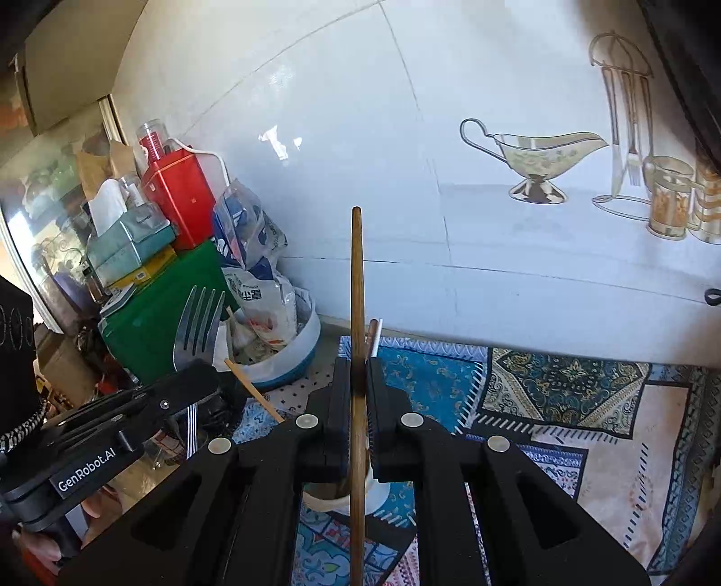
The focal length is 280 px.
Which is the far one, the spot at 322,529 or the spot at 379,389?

spot at 322,529

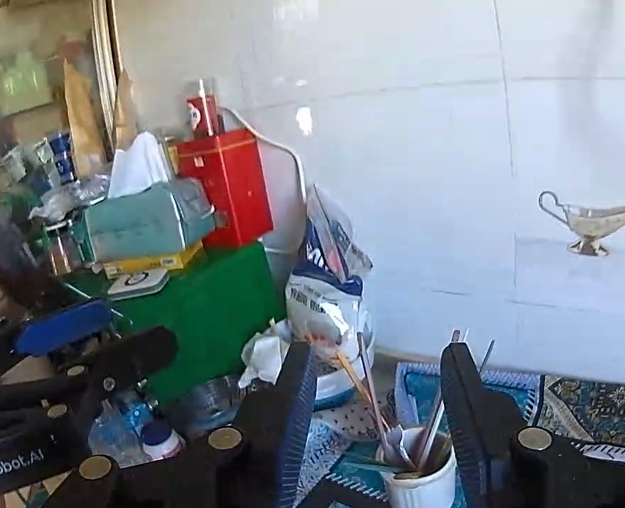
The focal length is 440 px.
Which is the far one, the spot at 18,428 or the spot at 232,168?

spot at 232,168

